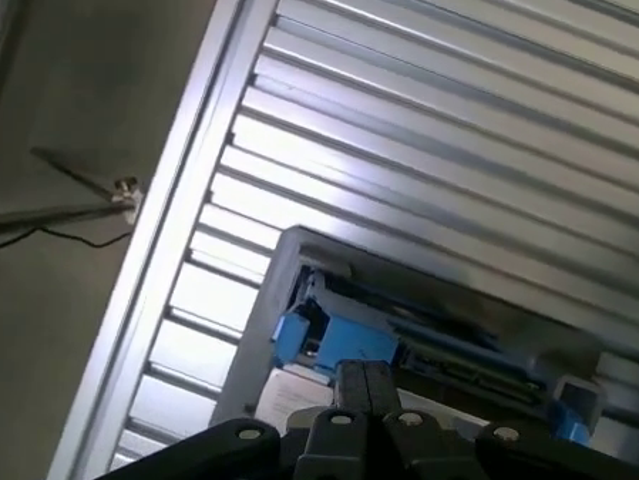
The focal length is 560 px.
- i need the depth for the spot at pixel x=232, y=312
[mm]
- around 365 millimetres
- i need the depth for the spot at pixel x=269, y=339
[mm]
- around 358 millimetres
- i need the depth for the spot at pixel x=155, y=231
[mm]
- around 363 millimetres
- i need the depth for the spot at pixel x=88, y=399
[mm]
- around 372 millimetres
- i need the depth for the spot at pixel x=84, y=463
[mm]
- around 379 millimetres
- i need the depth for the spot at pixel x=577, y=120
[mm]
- around 347 millimetres
